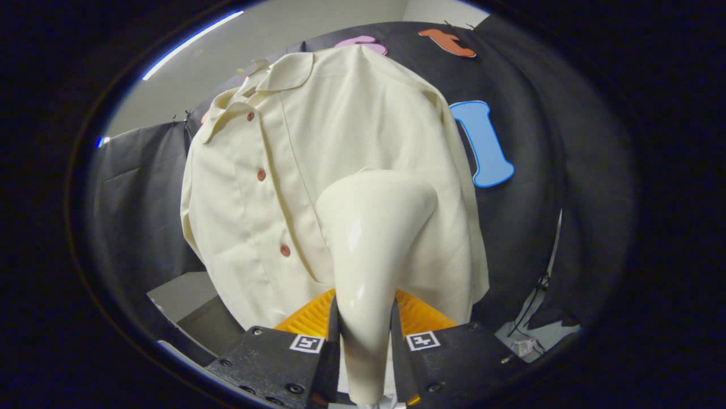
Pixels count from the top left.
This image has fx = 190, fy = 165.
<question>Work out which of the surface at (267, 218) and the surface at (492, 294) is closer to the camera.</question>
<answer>the surface at (267, 218)</answer>
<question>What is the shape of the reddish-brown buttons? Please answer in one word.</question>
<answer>Round</answer>
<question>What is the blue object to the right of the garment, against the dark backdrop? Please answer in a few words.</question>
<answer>A blue letter I decoration</answer>
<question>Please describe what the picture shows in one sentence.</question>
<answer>A gripper holds a glossy, cream-coloured object with a flared end in front of a cream button-up shirt, with colourful decorations on a dark fabric backdrop behind it.</answer>
